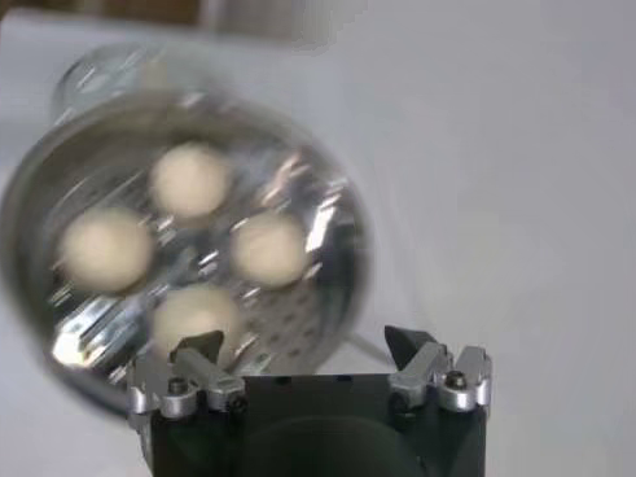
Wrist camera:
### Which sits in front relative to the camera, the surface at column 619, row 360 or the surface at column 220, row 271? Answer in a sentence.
The surface at column 220, row 271 is closer.

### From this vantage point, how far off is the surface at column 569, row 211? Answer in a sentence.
Its depth is about 79.8 cm.

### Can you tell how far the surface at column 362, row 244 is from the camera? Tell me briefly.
Around 38.8 cm.

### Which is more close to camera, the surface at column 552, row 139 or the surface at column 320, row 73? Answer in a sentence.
The surface at column 552, row 139 is closest.

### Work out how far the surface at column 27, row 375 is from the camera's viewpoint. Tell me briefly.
43.9 cm, roughly.

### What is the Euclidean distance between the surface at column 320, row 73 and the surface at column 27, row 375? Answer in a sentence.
The distance is about 71.6 cm.

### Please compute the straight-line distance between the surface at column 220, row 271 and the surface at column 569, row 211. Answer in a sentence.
It comes to 68.1 cm.

